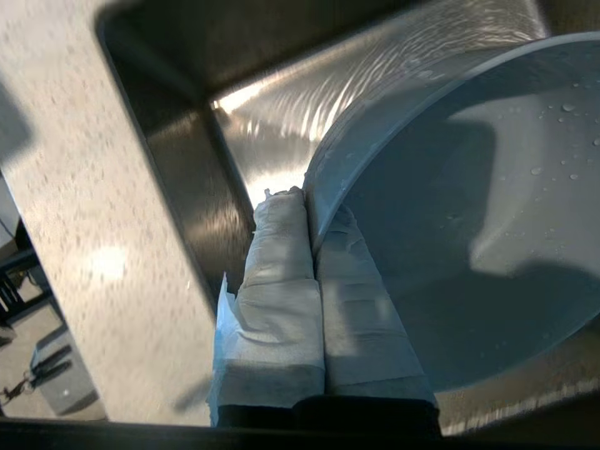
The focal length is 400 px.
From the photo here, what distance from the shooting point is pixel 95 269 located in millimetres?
265

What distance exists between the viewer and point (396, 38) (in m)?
0.456

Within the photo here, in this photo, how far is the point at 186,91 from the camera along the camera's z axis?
16.43 inches

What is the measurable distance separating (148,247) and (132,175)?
0.162 ft

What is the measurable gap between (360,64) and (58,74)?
314 mm

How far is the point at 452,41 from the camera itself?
45.7 centimetres

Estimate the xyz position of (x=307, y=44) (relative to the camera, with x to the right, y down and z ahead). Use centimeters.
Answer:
(0.7, -19.6, 44.1)

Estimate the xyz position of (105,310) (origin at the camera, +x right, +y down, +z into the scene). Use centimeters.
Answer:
(-13.3, 5.9, 26.7)

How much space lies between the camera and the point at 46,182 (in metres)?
0.263

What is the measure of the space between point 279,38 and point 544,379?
1.574 ft

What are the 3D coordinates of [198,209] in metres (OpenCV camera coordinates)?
(-0.081, -0.013, 0.315)

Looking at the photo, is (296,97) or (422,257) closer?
(422,257)

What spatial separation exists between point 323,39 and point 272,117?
10.0 cm

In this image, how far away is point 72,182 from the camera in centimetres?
26.3

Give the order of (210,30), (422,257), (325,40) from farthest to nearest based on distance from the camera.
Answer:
(325,40), (210,30), (422,257)

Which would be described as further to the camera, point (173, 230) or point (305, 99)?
point (305, 99)

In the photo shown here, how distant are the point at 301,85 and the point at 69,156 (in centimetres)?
27.9

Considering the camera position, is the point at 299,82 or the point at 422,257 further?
the point at 299,82

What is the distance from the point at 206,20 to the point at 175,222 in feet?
0.579

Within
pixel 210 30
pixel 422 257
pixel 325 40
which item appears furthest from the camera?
pixel 325 40

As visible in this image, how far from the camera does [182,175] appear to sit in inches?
12.18

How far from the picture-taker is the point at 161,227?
263 mm

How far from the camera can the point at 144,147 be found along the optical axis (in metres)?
0.264
